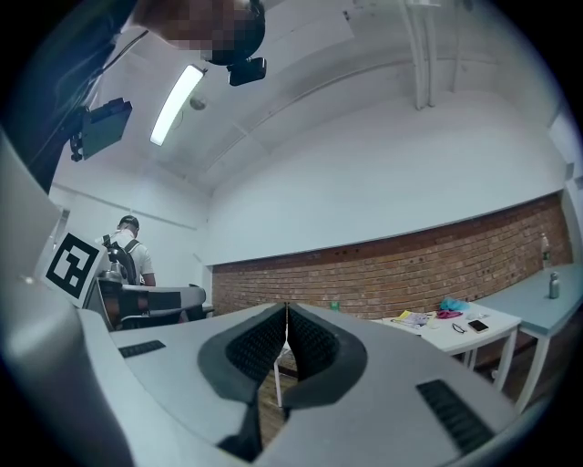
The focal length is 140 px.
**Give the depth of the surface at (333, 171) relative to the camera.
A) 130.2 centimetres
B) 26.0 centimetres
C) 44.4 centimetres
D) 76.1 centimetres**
A

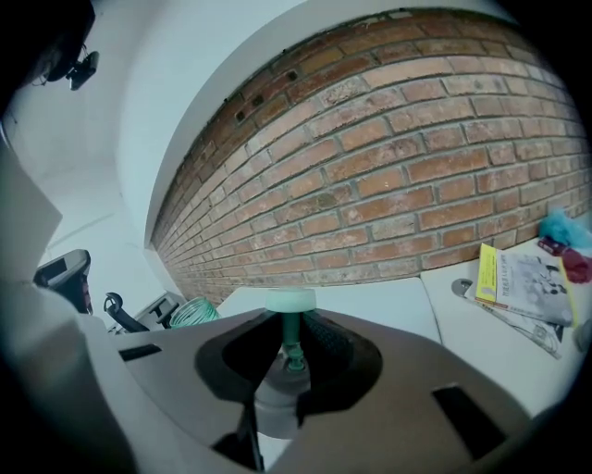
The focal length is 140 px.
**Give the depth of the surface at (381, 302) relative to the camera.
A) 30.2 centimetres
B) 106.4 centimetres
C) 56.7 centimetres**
A

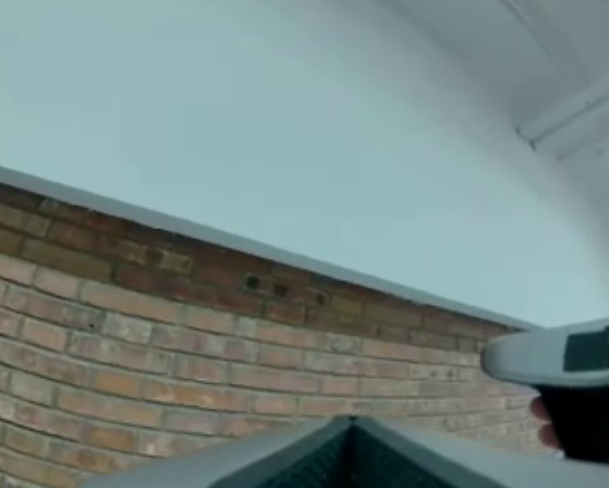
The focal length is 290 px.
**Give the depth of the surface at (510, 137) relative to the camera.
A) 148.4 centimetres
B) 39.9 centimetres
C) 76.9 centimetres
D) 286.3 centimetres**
A

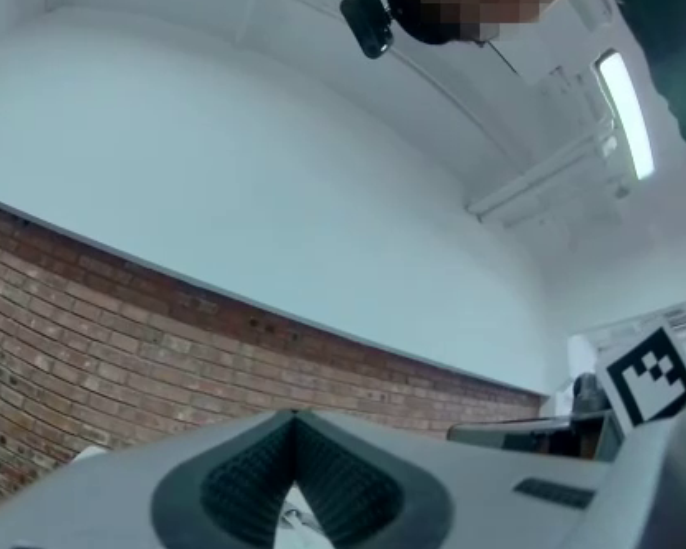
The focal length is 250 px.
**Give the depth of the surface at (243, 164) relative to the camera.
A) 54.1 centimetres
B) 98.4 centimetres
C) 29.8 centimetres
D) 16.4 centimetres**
B

